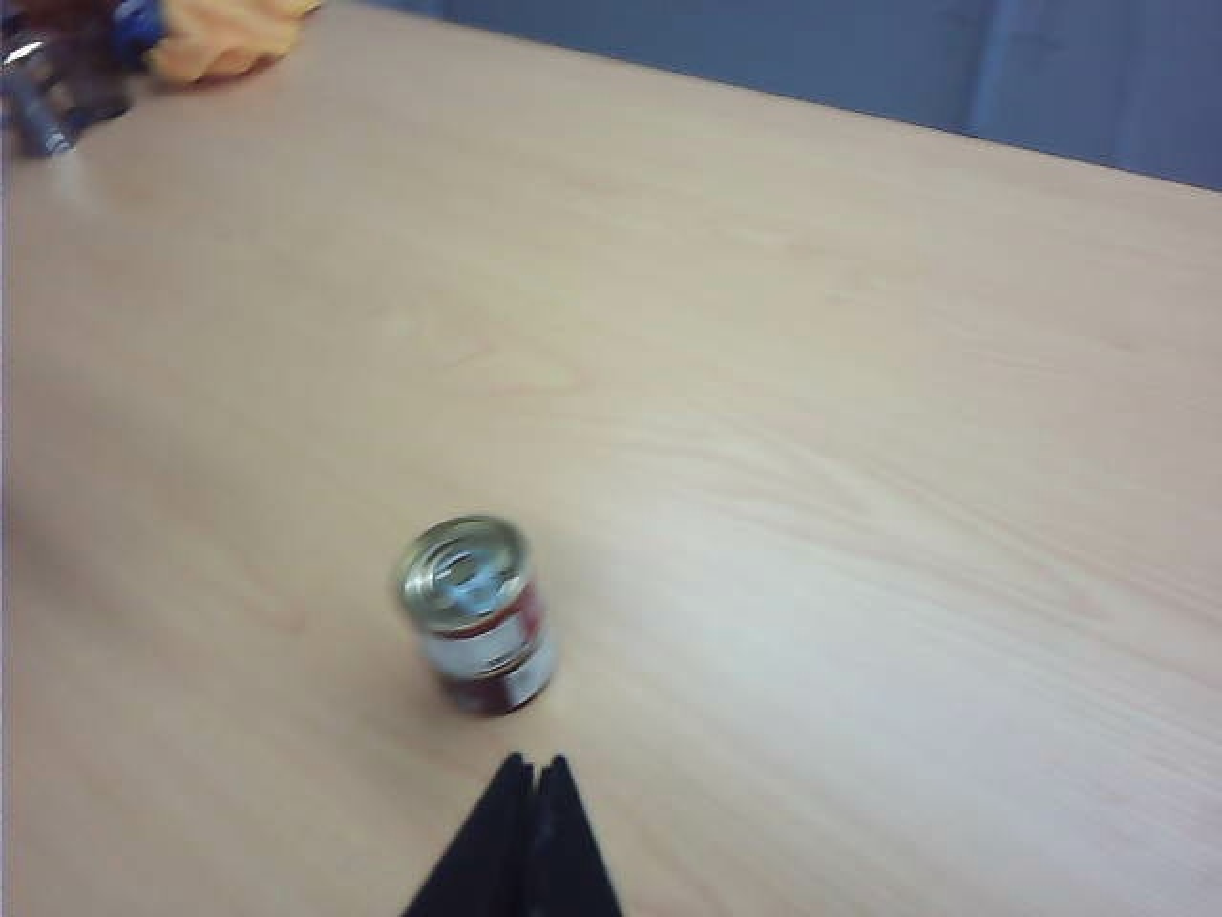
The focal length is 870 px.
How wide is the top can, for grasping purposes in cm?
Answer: A gripper closing on the top can needs an opening of about 5cm.
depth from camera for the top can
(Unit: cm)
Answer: The top can sits 34cm from the camera.
